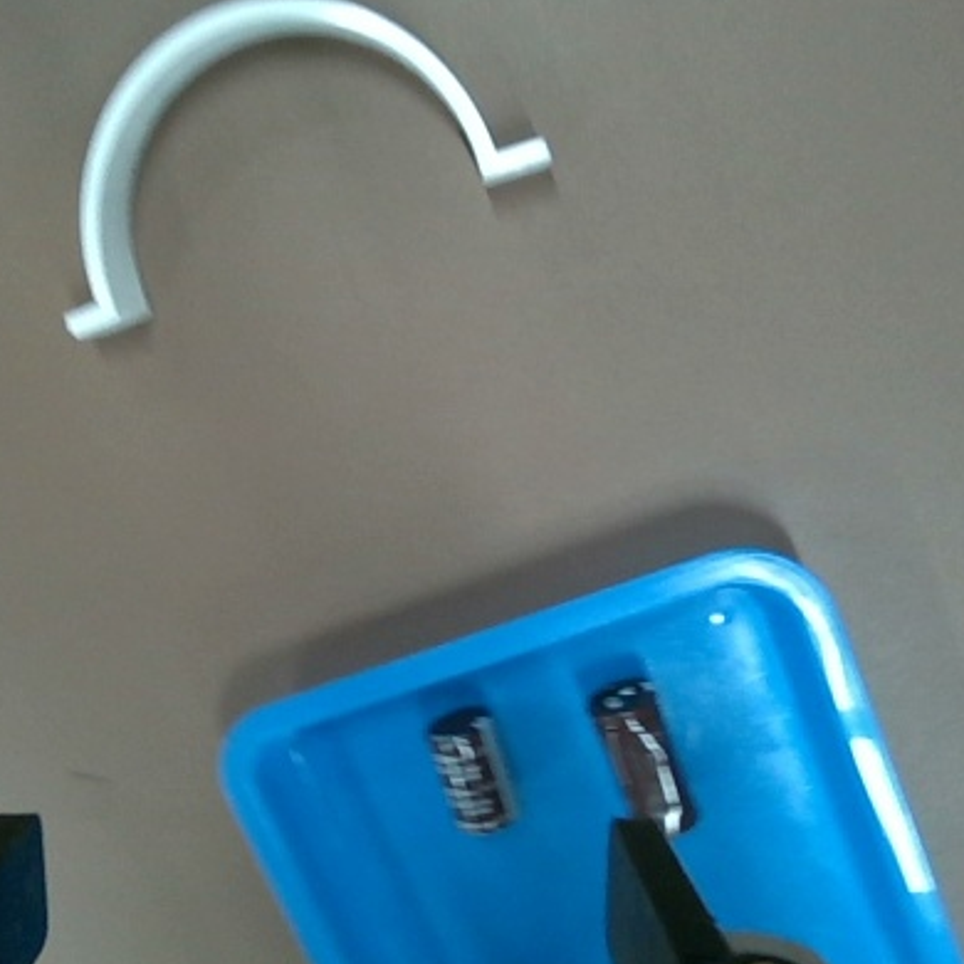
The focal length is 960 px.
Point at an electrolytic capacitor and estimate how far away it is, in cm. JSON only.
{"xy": [463, 742], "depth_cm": 39.8}
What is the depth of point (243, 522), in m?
0.42
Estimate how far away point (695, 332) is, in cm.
36.9
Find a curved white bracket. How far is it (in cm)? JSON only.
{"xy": [221, 28], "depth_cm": 34.8}
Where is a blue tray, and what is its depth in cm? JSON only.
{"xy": [458, 952], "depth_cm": 45.8}
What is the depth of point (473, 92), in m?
0.36
